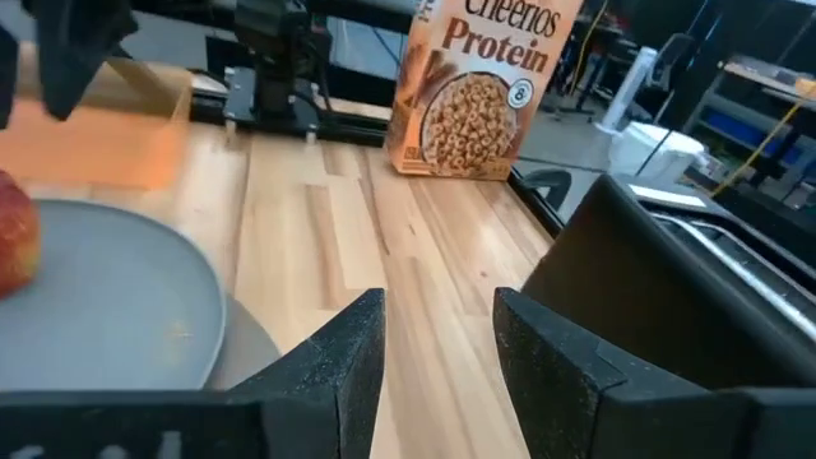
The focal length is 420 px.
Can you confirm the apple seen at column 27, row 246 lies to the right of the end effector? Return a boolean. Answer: False
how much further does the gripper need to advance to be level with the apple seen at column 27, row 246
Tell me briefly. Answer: 5.6 inches ahead.
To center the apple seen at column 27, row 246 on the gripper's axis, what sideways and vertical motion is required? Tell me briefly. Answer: Move the gripper 9.8 inches left and 1.7 inches down.
